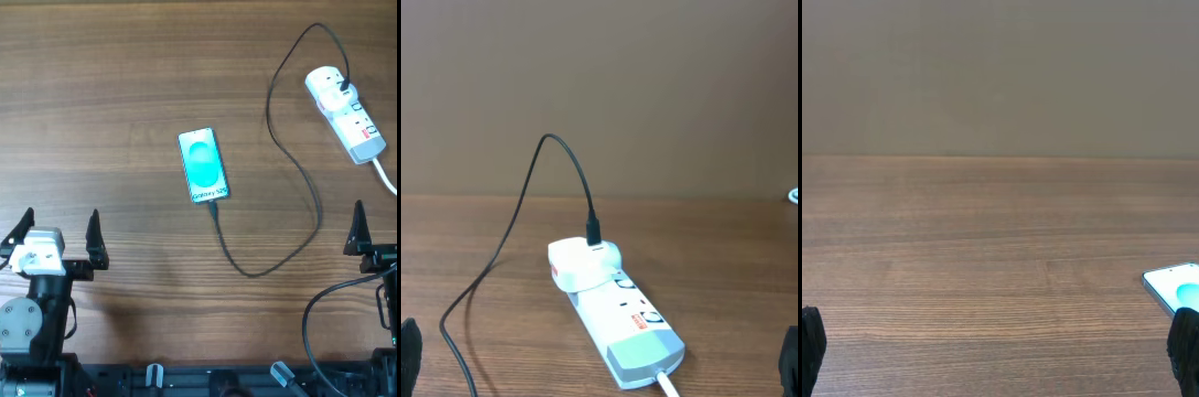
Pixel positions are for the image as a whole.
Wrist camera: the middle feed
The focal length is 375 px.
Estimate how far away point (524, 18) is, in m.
0.532
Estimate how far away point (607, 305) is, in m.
0.352
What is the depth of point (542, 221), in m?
0.562
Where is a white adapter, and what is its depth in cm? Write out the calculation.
Position in the image: (580, 263)
Edge pixels: (584, 324), (638, 290)
Size in pixels = √((638 - 584)² + (324 - 290)²) = 64 px
Real size ≈ 6.3 cm
Distance from the camera = focal length × real size / size in pixels = 375 × 6.3 / 64 = 36.9 cm
